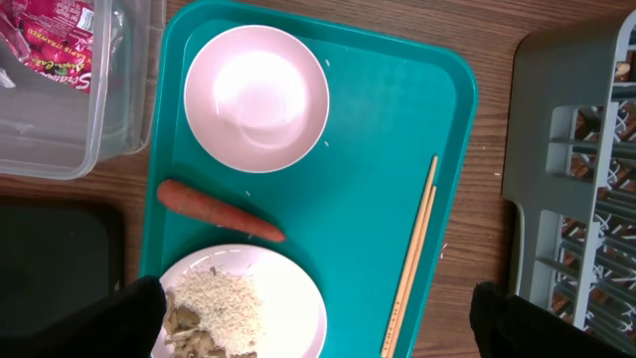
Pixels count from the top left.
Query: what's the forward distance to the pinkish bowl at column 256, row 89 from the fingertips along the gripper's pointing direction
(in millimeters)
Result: Estimated 243 mm.
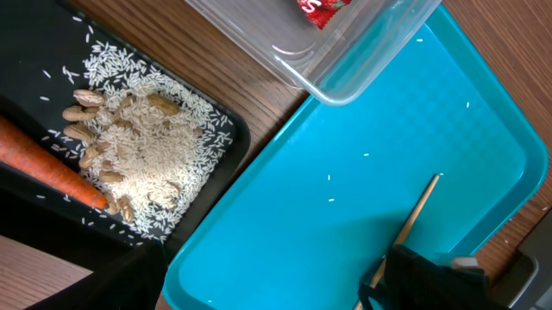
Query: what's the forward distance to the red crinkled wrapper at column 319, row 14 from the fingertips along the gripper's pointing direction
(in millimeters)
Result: Estimated 189 mm.
